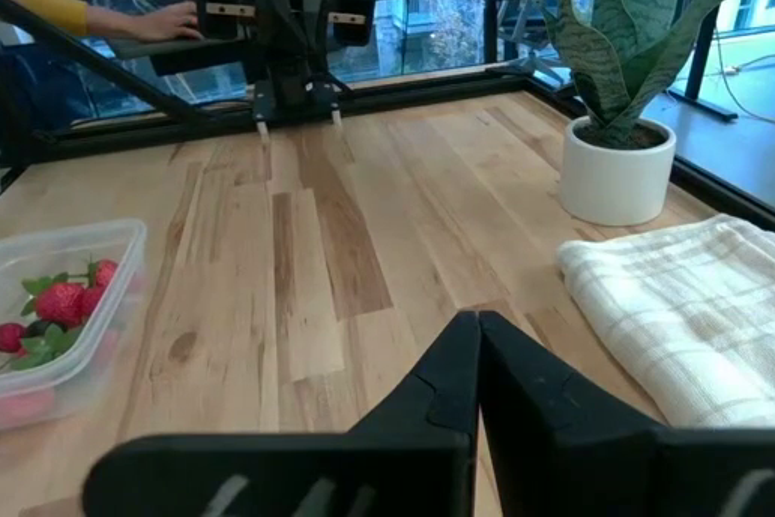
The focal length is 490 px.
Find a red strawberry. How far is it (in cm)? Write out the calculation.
Pixel: (60, 299)
Edge pixels: (35, 303), (80, 305)
Size in the image = √((80 − 35)² + (305 − 303)²) = 45 px
Physical size ≈ 3.2 cm
Depth = focal length × physical size ÷ size in the image = 490 × 3.2 ÷ 45 = 34.8 cm
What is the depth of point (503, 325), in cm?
9.6
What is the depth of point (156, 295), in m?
0.40
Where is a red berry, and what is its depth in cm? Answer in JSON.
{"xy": [11, 331], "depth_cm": 33.6}
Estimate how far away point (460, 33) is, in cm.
326.2
